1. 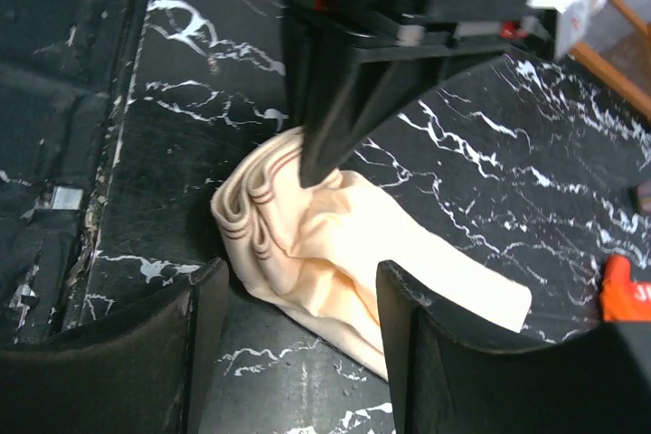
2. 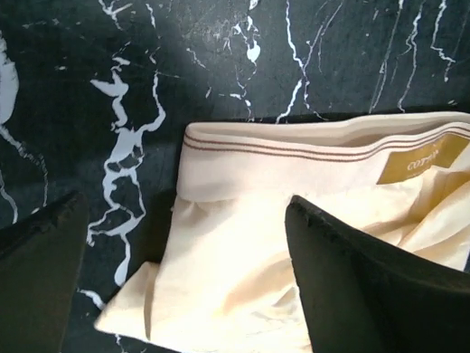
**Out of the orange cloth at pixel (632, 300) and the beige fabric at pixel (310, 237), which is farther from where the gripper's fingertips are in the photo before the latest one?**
the orange cloth

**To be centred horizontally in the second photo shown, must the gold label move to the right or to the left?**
left

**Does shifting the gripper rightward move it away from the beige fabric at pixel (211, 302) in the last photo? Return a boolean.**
false

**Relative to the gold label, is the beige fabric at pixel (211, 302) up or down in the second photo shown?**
down

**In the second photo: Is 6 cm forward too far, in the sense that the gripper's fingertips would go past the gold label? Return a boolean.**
true

